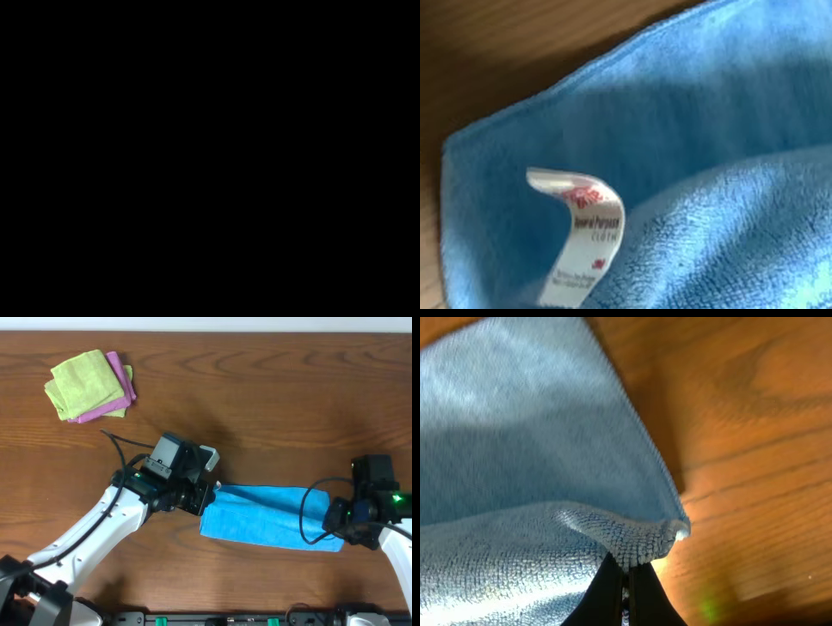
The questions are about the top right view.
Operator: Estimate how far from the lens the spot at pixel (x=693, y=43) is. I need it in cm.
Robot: 22.4 cm
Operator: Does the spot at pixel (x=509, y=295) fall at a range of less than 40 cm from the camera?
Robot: Yep
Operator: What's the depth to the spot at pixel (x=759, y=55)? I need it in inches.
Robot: 9.6 in
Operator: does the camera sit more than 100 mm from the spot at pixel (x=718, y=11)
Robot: Yep
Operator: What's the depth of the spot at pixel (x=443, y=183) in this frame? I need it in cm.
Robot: 16.5 cm
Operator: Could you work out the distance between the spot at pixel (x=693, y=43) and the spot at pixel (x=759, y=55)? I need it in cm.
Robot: 4.2 cm
